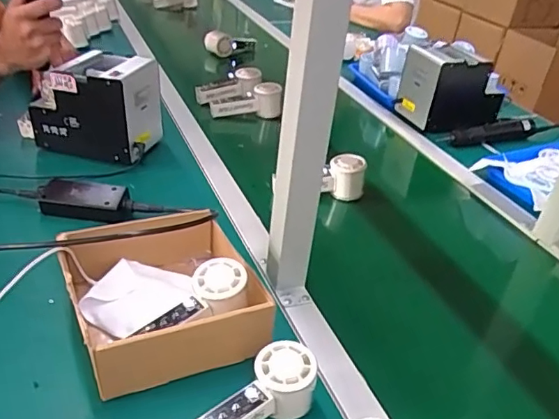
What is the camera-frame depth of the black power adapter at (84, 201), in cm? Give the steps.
Opposite edges: (38, 194), (130, 205)
Actual size across the line of sight ≈ 13.1 cm
Apparent size = √((130 − 38)² + (205 − 194)²) = 93 px
Focal length ≈ 530 px
Depth = focal length × actual size / apparent size = 530 × 13.1 / 93 = 74.7 cm
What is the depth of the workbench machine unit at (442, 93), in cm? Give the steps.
Opposite edges: (397, 95), (504, 95)
Actual size across the line of sight ≈ 23.0 cm
Apparent size = 504 − 397 = 107 px
Depth = focal length × actual size / apparent size = 530 × 23.0 / 107 = 113.9 cm
